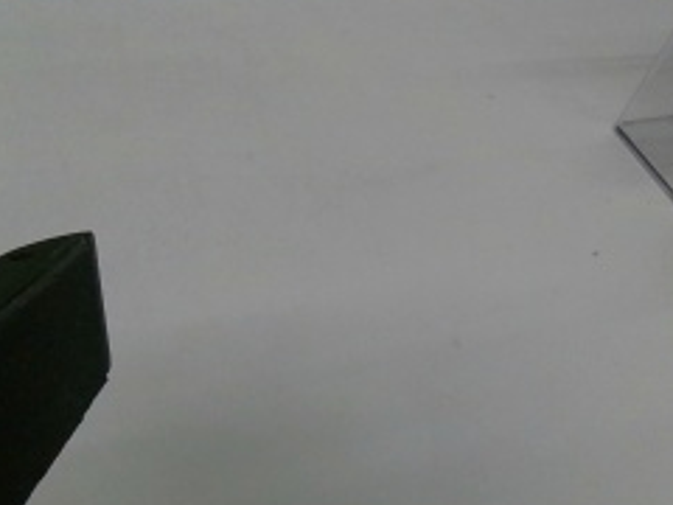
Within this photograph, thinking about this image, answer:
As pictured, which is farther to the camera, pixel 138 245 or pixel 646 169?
pixel 646 169

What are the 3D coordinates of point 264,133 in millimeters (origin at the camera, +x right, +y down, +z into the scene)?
(-29, -49, 250)

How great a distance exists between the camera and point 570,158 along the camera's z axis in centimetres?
27.0

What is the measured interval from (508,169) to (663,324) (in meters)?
0.086

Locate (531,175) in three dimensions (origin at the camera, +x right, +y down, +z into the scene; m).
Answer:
(0.084, -0.033, 0.258)

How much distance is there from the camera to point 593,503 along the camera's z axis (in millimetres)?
173

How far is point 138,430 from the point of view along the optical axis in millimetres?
167

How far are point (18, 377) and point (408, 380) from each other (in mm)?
135

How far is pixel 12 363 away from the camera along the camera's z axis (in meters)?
0.070

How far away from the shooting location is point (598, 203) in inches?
9.98

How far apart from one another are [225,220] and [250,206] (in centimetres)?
1.1

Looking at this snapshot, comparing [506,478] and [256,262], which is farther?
[256,262]

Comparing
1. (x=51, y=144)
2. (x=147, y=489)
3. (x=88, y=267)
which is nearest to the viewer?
(x=88, y=267)

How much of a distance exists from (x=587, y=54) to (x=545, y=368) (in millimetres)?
205

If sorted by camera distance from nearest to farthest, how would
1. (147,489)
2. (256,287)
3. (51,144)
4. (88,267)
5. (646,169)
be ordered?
(88,267), (147,489), (256,287), (51,144), (646,169)

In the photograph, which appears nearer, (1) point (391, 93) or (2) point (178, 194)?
(2) point (178, 194)

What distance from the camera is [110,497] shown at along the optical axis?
15.6 cm

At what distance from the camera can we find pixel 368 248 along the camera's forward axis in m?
0.220

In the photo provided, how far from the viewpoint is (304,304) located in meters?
0.201

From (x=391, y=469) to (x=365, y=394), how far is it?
24 millimetres

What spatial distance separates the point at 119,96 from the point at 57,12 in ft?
0.216

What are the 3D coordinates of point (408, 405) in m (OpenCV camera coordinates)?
(0.022, 0.046, 0.184)

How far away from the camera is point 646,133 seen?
0.912ft
